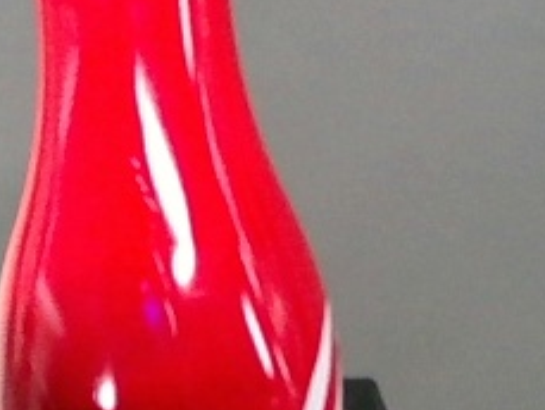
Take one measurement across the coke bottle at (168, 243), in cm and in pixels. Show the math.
True size ≈ 4.0 cm
Edges: (10, 243), (305, 243)
Size in pixels = 305 − 10 = 295 px
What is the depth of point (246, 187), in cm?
11.8
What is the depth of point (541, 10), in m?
0.471
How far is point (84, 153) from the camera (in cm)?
11.5
